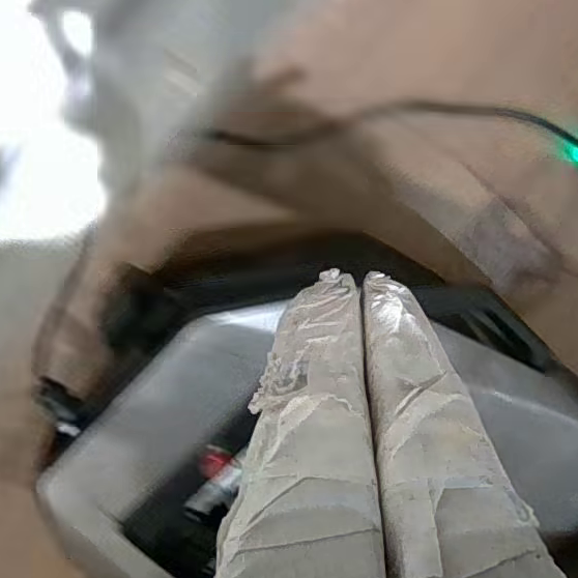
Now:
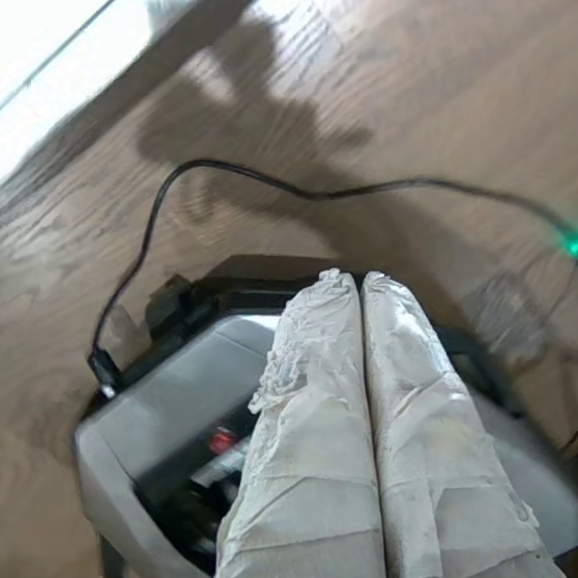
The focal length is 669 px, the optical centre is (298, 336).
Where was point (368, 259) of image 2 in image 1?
[346, 209]
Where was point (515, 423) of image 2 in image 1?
[545, 373]
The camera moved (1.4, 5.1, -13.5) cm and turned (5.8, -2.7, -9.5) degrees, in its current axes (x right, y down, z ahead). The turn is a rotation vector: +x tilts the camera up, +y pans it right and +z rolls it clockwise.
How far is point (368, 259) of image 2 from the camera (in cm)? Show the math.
In image 1: (346, 209)
Lens distortion: small
With the camera's turn undone = (346, 209) rotated by (-5.8, 2.7, 9.5) degrees = (391, 289)
Parallax in y = 289 - 259 = 30 px
Pixels from centre = 289 - 336 = -47 px
Depth = (focal length * move down - pixels from centre * move ahead) / parallax = (669 * 5.1 - (-47) * (-13.5)) / 30 = (3411.9 - 634.5) / 30 = 2777.4 / 30 = 92.6 cm
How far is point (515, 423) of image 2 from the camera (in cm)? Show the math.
In image 1: (545, 373)
Lens distortion: small
With the camera's turn undone = (545, 373) rotated by (-5.8, 2.7, 9.5) degrees = (570, 487)
Parallax in y = 487 - 423 = 64 px
Pixels from centre = 487 - 336 = 151 px
Depth = (focal length * move down - pixels from centre * move ahead) / parallax = (669 * 5.1 - 151 * (-13.5)) / 64 = (3411.9 - (-2038.5)) / 64 = 5450.4 / 64 = 85.2 cm
